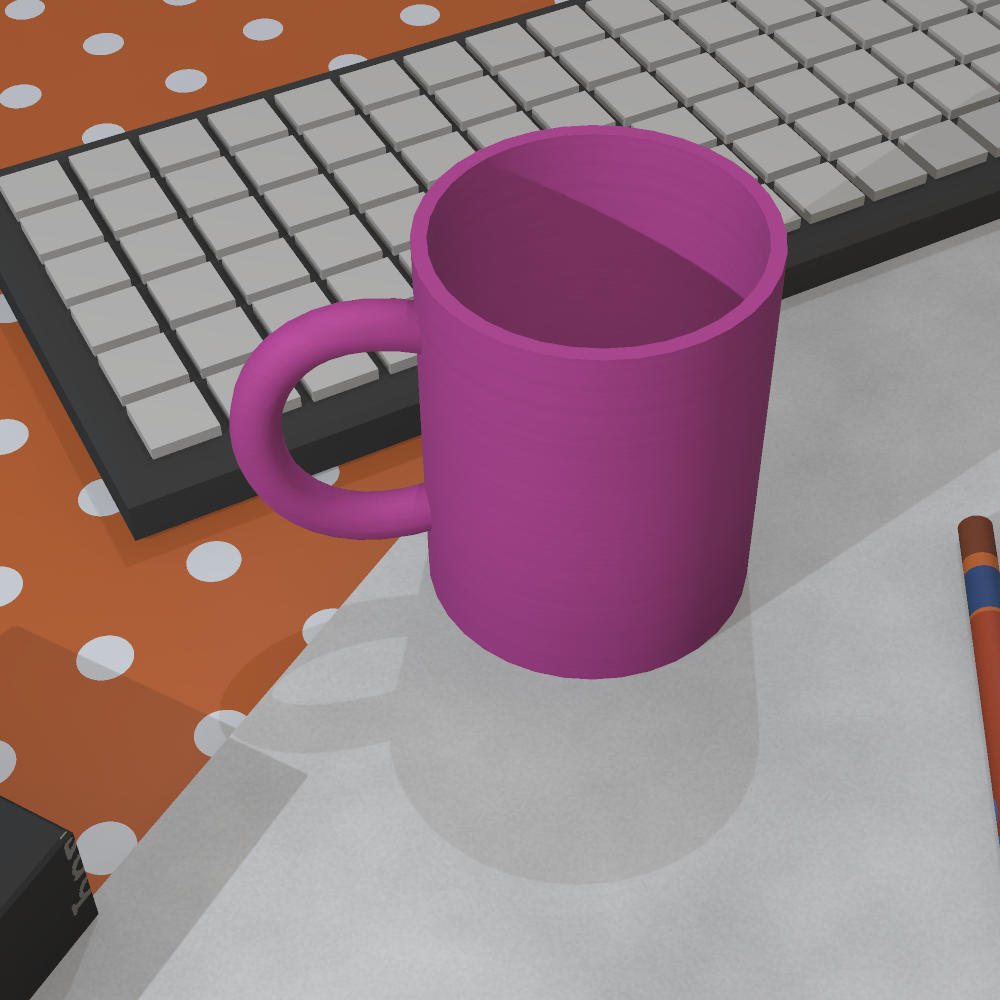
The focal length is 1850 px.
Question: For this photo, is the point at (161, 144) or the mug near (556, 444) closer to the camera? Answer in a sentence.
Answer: The mug near (556, 444) is nearer the lens.

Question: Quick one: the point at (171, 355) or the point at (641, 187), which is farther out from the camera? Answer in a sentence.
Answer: The point at (171, 355) is more distant.

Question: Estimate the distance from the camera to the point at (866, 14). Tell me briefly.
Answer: About 20 in from the camera.

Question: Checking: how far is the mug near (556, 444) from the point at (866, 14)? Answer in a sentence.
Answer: I'd say 10 in.

